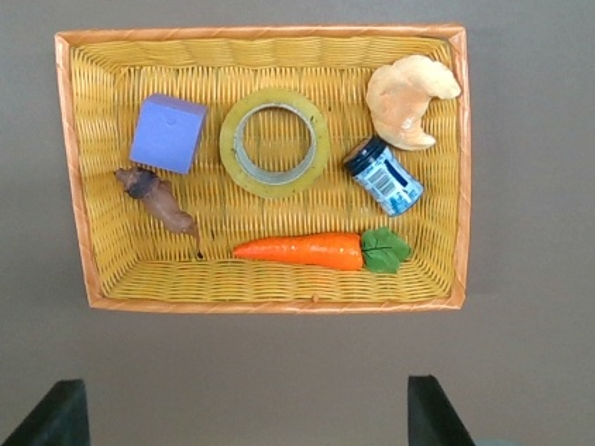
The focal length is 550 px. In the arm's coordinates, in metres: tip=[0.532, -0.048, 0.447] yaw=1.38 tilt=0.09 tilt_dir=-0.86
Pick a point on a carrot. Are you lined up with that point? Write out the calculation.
Carrot: at (330, 249)
Spot straight below the gripper: (292, 170)
Gap right in the image ~ 0.040 m
Gap up in the image ~ -0.085 m
Image right, in the arm's axes = (cos(yaw), sin(yaw)) = (cos(1.38), sin(1.38)) = (0.190, 0.982)
Image up, in the arm's axes = (-sin(yaw), cos(yaw)) = (-0.982, 0.190)
Move = gap right * image right + gap up * image up = 0.040 * (0.190, 0.982) + (-0.085) * (-0.982, 0.190) = (0.091, 0.023) m
Goal = tip + move = (0.532, -0.048) + (0.091, 0.023) = (0.623, -0.025) m
Distance to move = sqrt(0.091**2 + 0.023**2) = 0.094 m
Lined up (within 0.02 m)? 0.094 >= 0.02, so no
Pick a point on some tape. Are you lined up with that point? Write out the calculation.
Tape: at (268, 184)
Spot straight below the gripper: (292, 170)
Gap right in the image ~ -0.024 m
Gap up in the image ~ -0.011 m
Image right, in the arm's axes = (cos(yaw), sin(yaw)) = (cos(1.38), sin(1.38)) = (0.190, 0.982)
Image up, in the arm's axes = (-sin(yaw), cos(yaw)) = (-0.982, 0.190)
Move = gap right * image right + gap up * image up = -0.024 * (0.190, 0.982) + (-0.011) * (-0.982, 0.190) = (0.006, -0.026) m
Goal = tip + move = (0.532, -0.048) + (0.006, -0.026) = (0.538, -0.074) m
Distance to move = sqrt(0.006**2 + (-0.026)**2) = 0.027 m
Lined up (within 0.02 m)? 0.027 >= 0.02, so no
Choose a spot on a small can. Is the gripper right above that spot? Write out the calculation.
Small can: at (371, 164)
Spot straight below the gripper: (292, 170)
Gap right in the image ~ 0.080 m
Gap up in the image ~ 0.008 m
Image right, in the arm's axes = (cos(yaw), sin(yaw)) = (cos(1.38), sin(1.38)) = (0.190, 0.982)
Image up, in the arm's axes = (-sin(yaw), cos(yaw)) = (-0.982, 0.190)
Move = gap right * image right + gap up * image up = 0.080 * (0.190, 0.982) + 0.008 * (-0.982, 0.190) = (0.007, 0.080) m
Goal = tip + move = (0.532, -0.048) + (0.007, 0.080) = (0.539, 0.032) m
Distance to move = sqrt(0.007**2 + 0.080**2) = 0.080 m
Lined up (within 0.02 m)? 0.080 >= 0.02, so no
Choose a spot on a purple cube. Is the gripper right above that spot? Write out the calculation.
Purple cube: at (171, 122)
Spot straight below the gripper: (292, 170)
Gap right in the image ~ -0.117 m
Gap up in the image ~ 0.055 m
Image right, in the arm's axes = (cos(yaw), sin(yaw)) = (cos(1.38), sin(1.38)) = (0.190, 0.982)
Image up, in the arm's axes = (-sin(yaw), cos(yaw)) = (-0.982, 0.190)
Move = gap right * image right + gap up * image up = -0.117 * (0.190, 0.982) + 0.055 * (-0.982, 0.190) = (-0.076, -0.104) m
Goal = tip + move = (0.532, -0.048) + (-0.076, -0.104) = (0.456, -0.152) m
Distance to move = sqrt((-0.076)**2 + (-0.104)**2) = 0.129 m
Lined up (within 0.02 m)? 0.129 >= 0.02, so no
